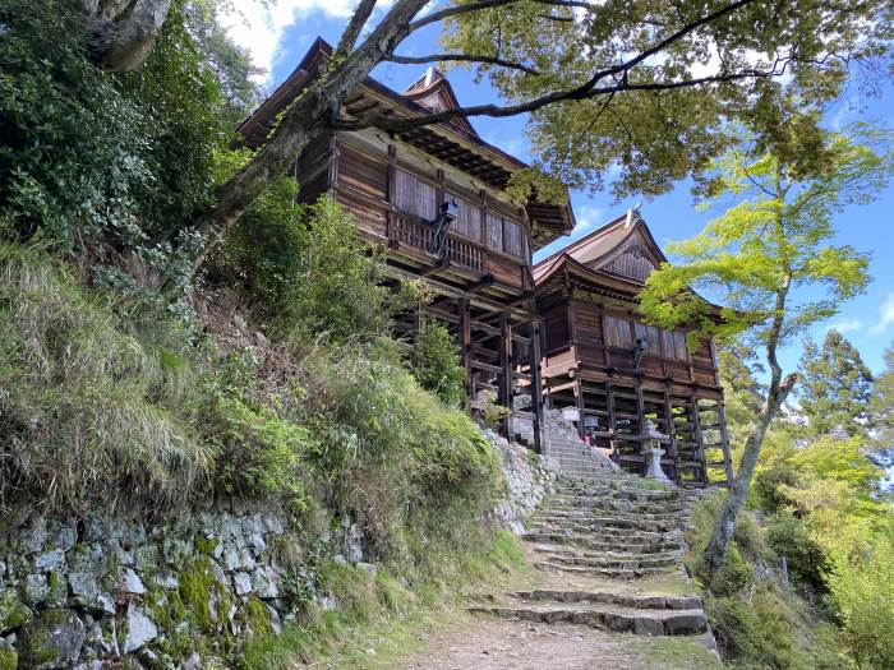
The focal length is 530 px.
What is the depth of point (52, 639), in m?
2.586
